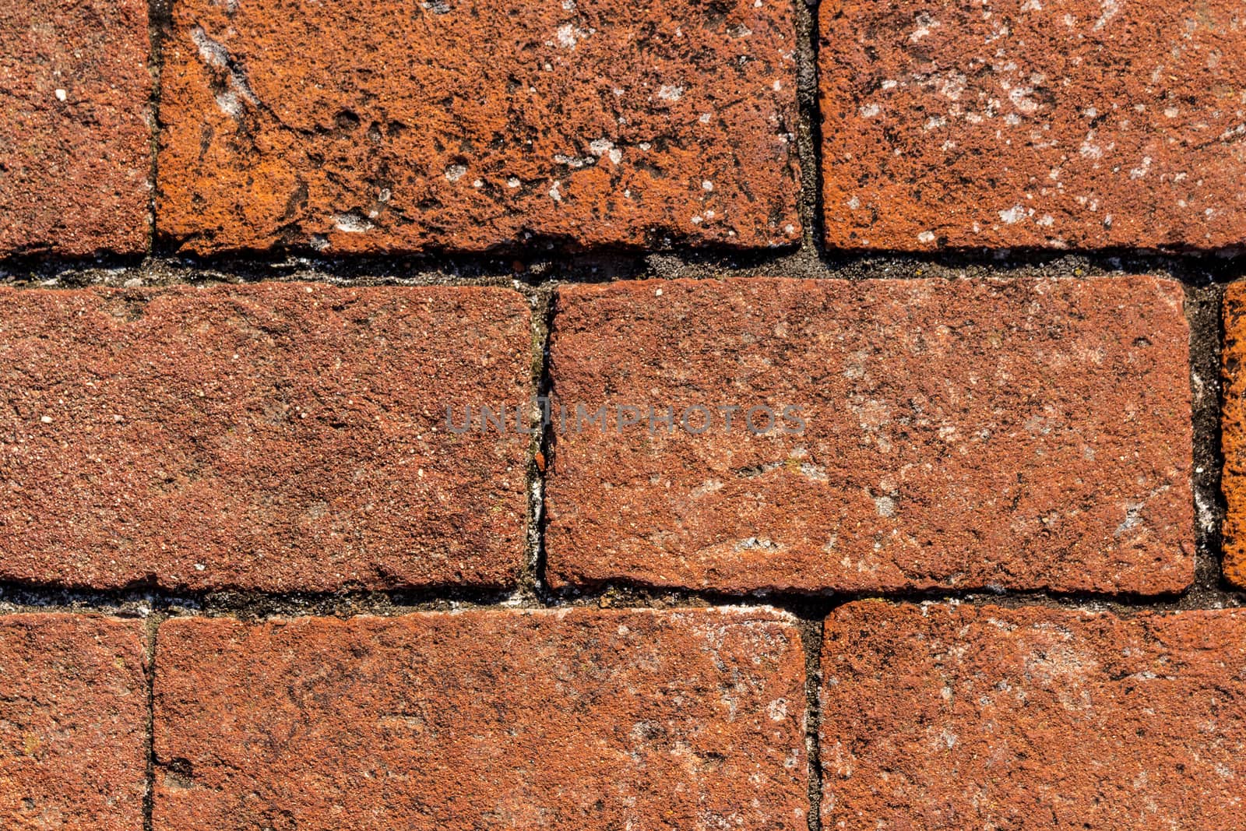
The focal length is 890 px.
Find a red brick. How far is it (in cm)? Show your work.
Position in the image: (881, 436)
Endpoints: (557, 436), (1190, 436)
Span in pixels = 1190 - 557 = 633 px
Actual span ≈ 19.8 cm
Distance = focal length × actual span / span in pixels = 890 × 19.8 / 633 = 27.8 cm
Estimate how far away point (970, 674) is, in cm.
28.0
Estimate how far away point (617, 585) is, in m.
0.283
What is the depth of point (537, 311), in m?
0.283
